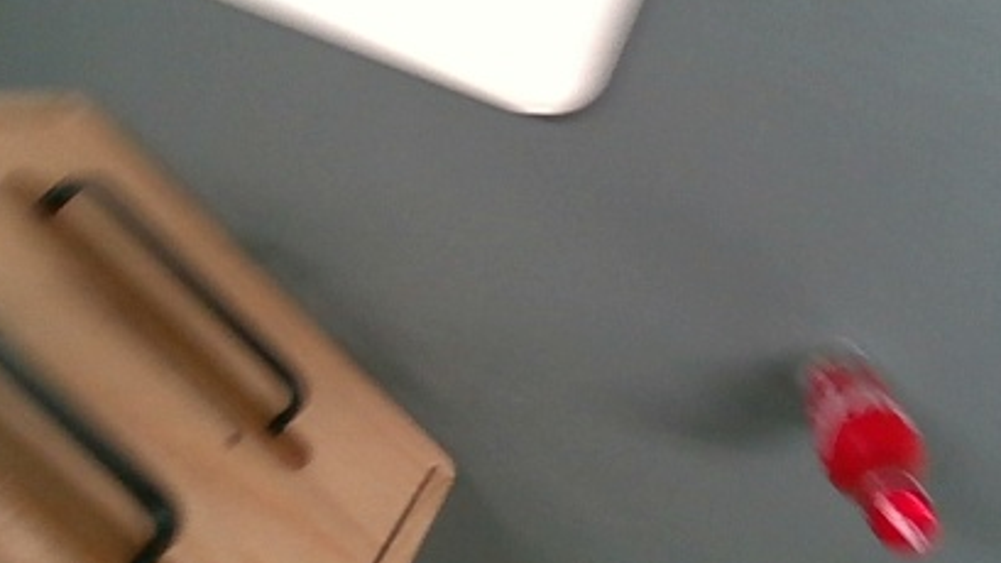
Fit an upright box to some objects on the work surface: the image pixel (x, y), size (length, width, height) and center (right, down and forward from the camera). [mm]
red bottle: [867, 446], [48, 42, 163], [196, 83, 498] mm

